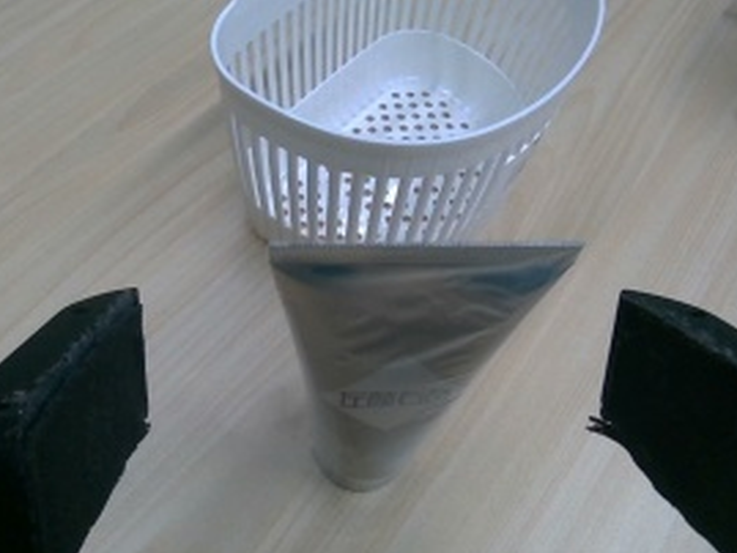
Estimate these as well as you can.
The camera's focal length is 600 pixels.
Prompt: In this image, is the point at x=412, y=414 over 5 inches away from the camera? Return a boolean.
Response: True

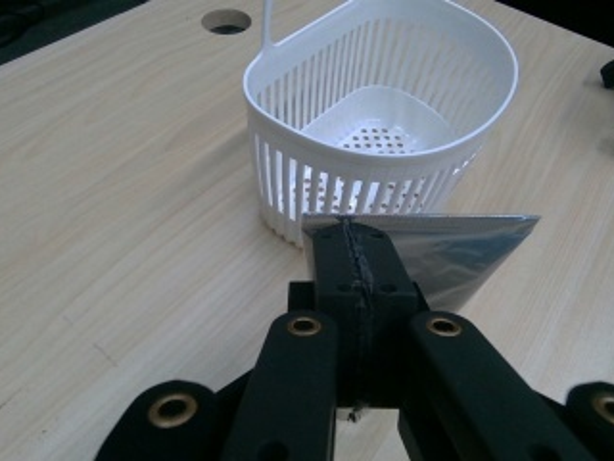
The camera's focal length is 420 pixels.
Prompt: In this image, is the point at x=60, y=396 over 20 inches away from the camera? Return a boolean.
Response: False

